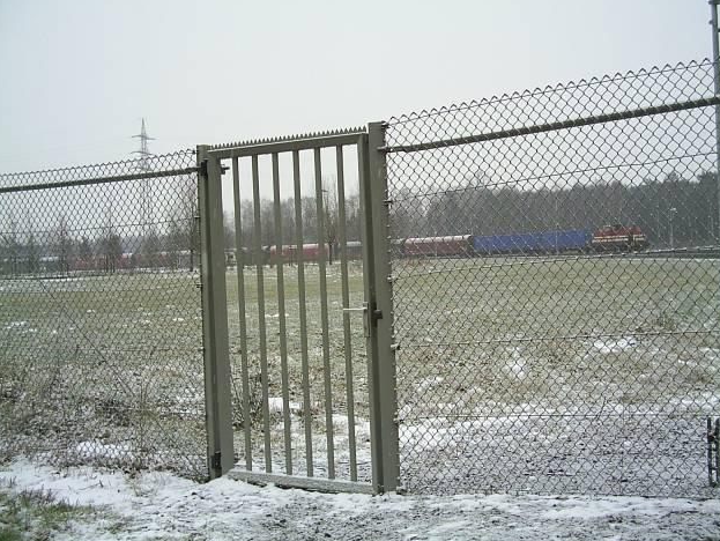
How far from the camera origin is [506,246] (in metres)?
4.14

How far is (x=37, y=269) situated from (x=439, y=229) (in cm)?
403

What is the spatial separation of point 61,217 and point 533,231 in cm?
417

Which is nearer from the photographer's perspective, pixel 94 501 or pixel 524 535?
pixel 524 535

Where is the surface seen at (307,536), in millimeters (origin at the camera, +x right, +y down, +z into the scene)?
(-316, 1617, 3984)

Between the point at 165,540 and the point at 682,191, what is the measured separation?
369 cm

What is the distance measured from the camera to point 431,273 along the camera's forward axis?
4267 millimetres

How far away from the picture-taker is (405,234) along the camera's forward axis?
4.46 meters

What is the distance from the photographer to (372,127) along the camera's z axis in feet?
14.8

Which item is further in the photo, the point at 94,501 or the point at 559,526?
the point at 94,501

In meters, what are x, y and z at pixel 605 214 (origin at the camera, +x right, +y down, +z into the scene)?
(1.45, -0.33, 3.90)

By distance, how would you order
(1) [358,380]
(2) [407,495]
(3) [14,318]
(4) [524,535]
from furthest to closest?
(1) [358,380] > (3) [14,318] > (2) [407,495] > (4) [524,535]

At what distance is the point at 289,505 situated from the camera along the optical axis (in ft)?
14.8

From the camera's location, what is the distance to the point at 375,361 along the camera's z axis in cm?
456

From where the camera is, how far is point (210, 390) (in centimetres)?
516

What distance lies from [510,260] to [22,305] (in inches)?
186

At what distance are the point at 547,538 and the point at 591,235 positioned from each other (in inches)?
69.4

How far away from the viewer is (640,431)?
17.8ft

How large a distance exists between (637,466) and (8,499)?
15.0ft

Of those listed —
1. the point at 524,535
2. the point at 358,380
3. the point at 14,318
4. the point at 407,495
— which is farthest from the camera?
the point at 358,380

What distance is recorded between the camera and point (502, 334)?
30.5ft

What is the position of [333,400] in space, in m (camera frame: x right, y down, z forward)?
(-0.30, 1.48, 7.48)

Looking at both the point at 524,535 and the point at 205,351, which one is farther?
the point at 205,351
